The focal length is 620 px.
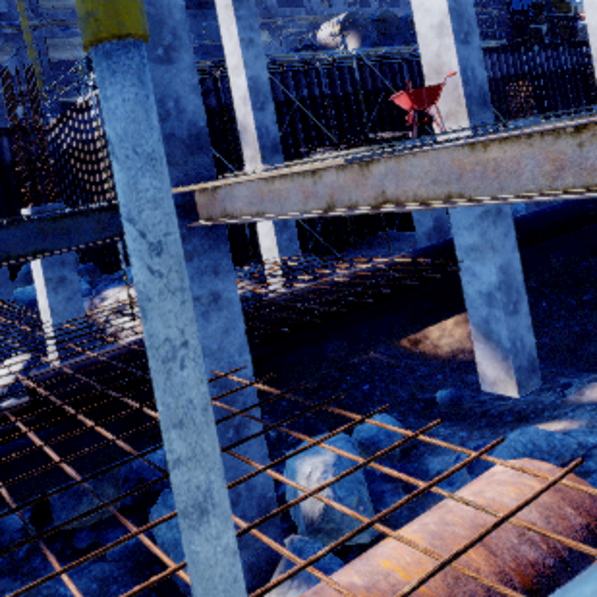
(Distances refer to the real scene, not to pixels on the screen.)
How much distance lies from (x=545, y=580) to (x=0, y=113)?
3844 cm

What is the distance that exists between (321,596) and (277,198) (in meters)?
2.86

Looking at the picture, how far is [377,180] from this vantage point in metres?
4.34

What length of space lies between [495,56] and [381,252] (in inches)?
461

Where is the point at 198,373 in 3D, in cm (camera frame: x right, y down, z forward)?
(-14, 9, 84)

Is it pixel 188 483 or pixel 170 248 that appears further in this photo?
pixel 188 483

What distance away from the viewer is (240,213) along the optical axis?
5703 millimetres

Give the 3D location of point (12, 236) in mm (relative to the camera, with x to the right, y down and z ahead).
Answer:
(-2628, -567, 5343)

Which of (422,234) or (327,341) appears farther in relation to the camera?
(422,234)

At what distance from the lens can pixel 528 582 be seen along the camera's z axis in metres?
3.93

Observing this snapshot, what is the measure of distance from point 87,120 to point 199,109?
14.0 m

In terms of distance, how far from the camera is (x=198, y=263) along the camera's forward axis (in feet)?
20.7

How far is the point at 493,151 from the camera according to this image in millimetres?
3643

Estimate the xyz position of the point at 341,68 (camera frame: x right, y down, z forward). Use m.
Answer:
(1.40, -7.80, 20.20)

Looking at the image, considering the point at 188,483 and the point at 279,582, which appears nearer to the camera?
the point at 188,483

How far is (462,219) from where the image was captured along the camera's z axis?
963 centimetres

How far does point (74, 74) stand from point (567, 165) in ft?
131

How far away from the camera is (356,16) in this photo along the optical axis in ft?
69.9

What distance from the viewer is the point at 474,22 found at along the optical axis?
9.04 m

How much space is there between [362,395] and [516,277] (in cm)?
343

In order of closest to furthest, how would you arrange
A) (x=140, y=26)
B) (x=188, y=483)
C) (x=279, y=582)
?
(x=140, y=26), (x=188, y=483), (x=279, y=582)

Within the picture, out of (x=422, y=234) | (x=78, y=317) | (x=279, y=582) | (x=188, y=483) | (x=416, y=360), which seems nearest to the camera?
(x=188, y=483)

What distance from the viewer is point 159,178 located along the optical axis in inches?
30.8
